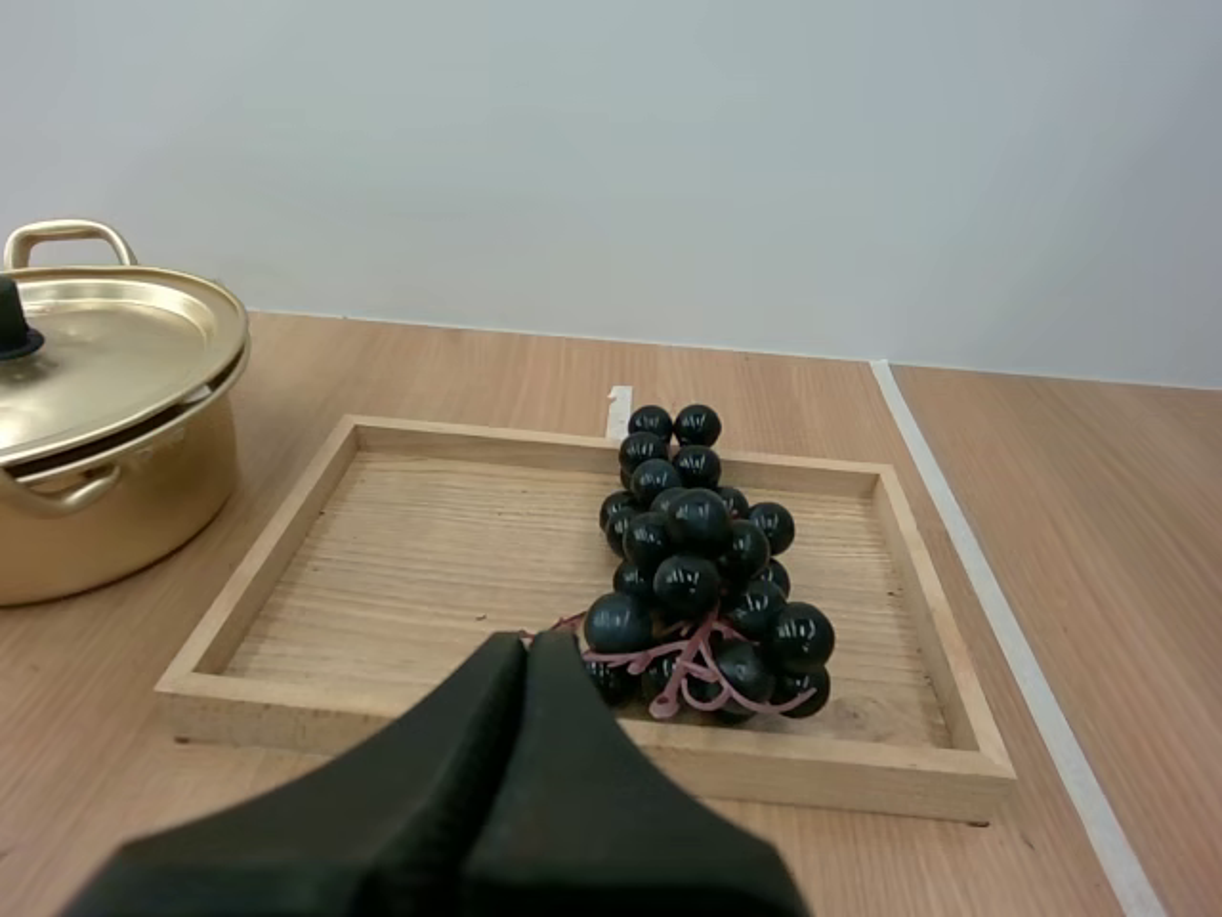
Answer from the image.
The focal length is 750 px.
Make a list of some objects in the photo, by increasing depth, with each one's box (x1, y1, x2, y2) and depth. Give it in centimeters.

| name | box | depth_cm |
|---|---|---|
| black grape bunch | [561, 405, 834, 724] | 22.9 |
| gold metal pot | [0, 220, 250, 606] | 25.0 |
| wooden tray | [158, 416, 1014, 821] | 30.5 |

